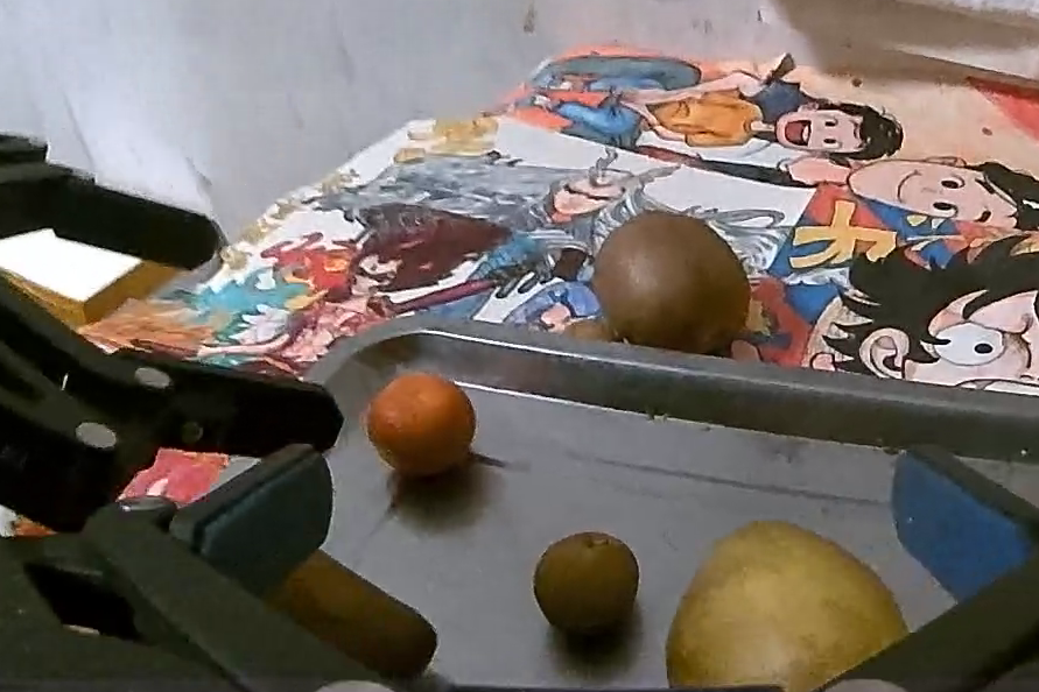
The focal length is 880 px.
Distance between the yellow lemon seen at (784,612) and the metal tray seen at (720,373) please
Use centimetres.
It's about 13.0 cm.
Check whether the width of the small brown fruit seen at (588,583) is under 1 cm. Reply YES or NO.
NO.
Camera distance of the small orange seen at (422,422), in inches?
That's 10.4 in.
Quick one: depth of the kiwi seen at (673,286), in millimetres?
Maybe 318 mm.
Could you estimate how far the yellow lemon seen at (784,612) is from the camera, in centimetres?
About 16.3 cm from the camera.
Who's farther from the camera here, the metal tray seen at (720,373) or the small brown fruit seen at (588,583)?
I think the metal tray.
